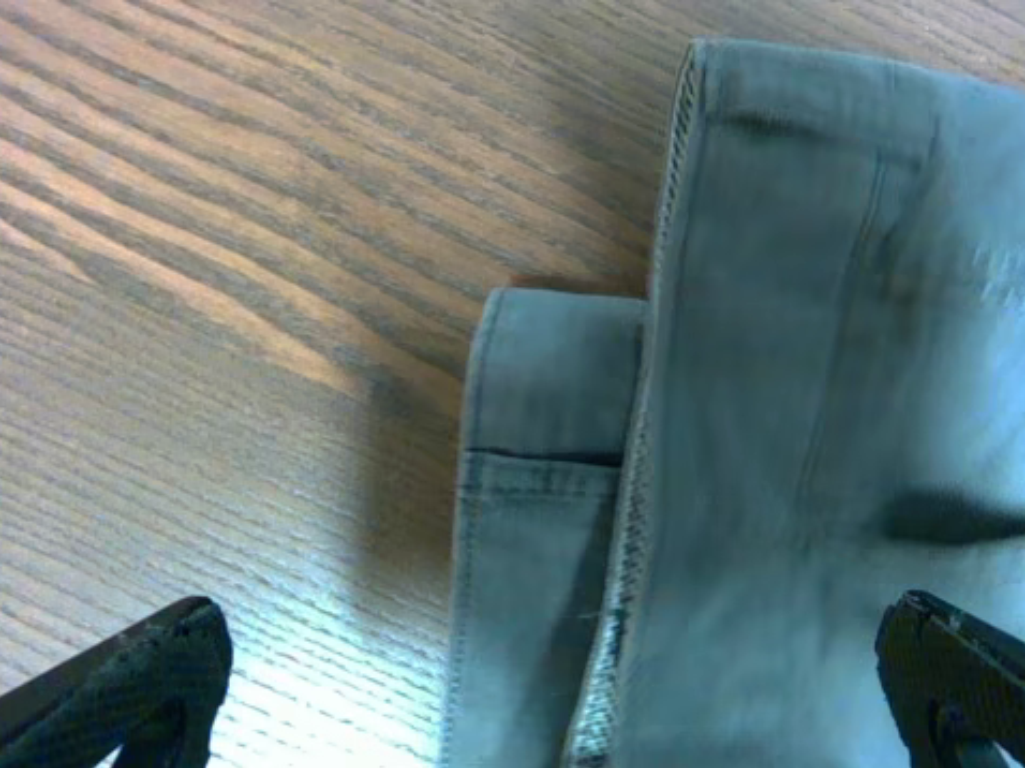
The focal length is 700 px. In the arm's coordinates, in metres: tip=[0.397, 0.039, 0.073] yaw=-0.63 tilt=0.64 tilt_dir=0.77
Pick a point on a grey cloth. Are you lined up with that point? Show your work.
Grey cloth: at (910, 406)
Spot straight below the gripper: (510, 577)
Error right in the picture ≈ 0.110 m
Error up in the picture ≈ 0.046 m
Picture right, in the arm's axes = (cos(yaw), sin(yaw)) = (cos(-0.63), sin(-0.63)) = (0.808, -0.589)
Picture up, in the arm's axes = (-sin(yaw), cos(yaw)) = (0.589, 0.808)
Move = error right × picture right + error up × picture up = 0.110 × (0.808, -0.589) + 0.046 × (0.589, 0.808) = (0.116, -0.028) m
Target = tip + move = (0.397, 0.039) + (0.116, -0.028) = (0.513, 0.011) m
Distance to move = √(0.116² + (-0.028)²) = 0.119 m
Lined up (within 0.02 m)? 0.119 ≥ 0.02, so no
